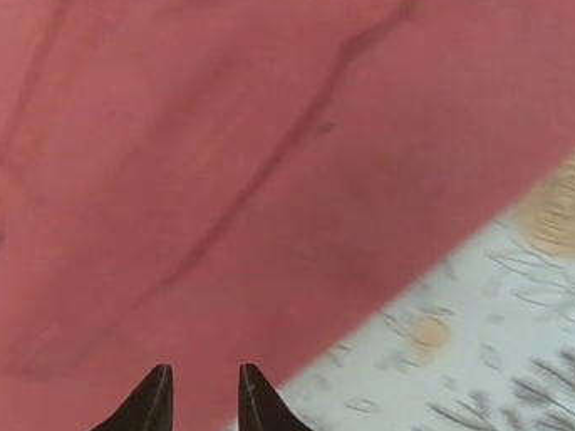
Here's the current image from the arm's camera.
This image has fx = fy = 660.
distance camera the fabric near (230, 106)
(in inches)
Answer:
9.1
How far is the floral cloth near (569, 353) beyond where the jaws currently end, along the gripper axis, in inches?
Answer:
2.2
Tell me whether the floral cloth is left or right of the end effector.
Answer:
right
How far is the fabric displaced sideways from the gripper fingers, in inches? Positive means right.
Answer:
0.3
